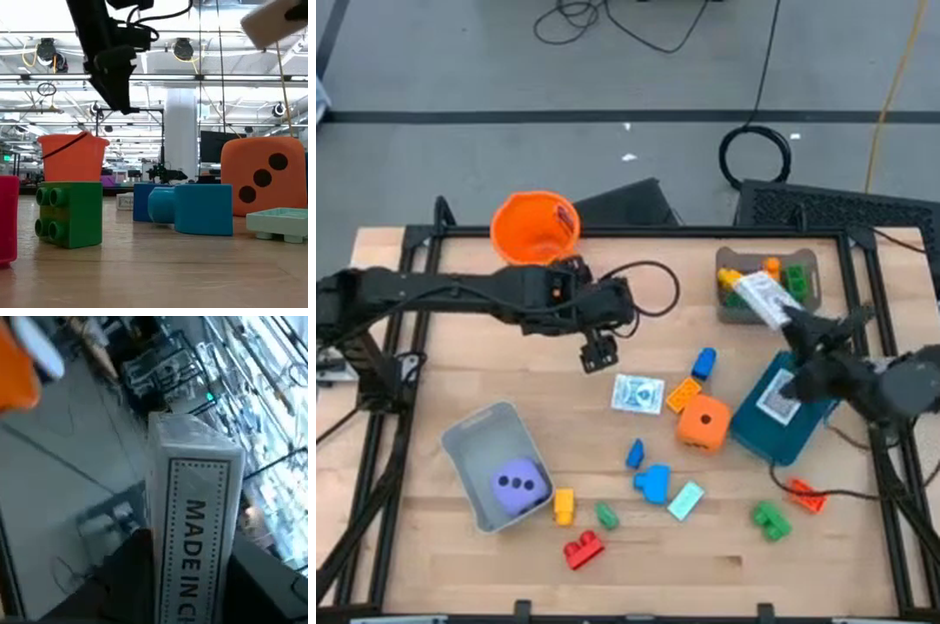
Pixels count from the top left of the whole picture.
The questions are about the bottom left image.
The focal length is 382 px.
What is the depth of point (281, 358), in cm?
472.5
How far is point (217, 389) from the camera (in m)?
4.997
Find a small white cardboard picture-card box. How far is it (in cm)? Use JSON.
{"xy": [192, 538], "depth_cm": 8.3}
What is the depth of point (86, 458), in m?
3.902
